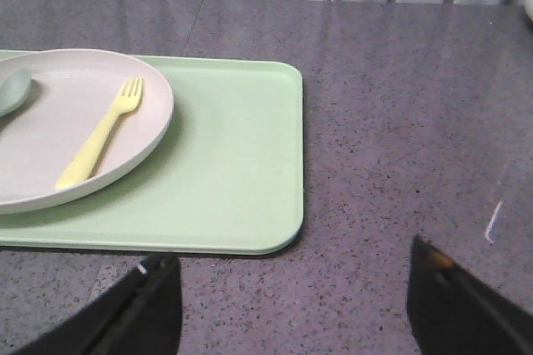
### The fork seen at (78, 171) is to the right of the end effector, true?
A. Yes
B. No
B. No

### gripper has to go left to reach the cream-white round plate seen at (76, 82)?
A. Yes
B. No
A. Yes

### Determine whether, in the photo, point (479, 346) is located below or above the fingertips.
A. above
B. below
B. below

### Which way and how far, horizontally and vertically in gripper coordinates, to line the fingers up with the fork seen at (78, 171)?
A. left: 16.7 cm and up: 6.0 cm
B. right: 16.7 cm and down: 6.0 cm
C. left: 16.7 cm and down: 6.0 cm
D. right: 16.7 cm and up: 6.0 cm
C. left: 16.7 cm and down: 6.0 cm

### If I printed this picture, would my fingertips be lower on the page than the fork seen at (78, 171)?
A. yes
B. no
A. yes

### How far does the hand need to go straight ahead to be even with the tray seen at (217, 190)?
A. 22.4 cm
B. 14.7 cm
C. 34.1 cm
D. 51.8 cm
A. 22.4 cm

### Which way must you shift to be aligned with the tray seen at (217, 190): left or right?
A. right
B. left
B. left

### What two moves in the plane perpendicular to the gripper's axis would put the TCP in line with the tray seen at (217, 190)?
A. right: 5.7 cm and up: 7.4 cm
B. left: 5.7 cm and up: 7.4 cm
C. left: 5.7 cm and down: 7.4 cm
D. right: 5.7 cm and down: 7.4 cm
C. left: 5.7 cm and down: 7.4 cm

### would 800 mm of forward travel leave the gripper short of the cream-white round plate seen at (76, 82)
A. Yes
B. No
B. No

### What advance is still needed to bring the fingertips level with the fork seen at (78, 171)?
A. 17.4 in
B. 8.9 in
B. 8.9 in

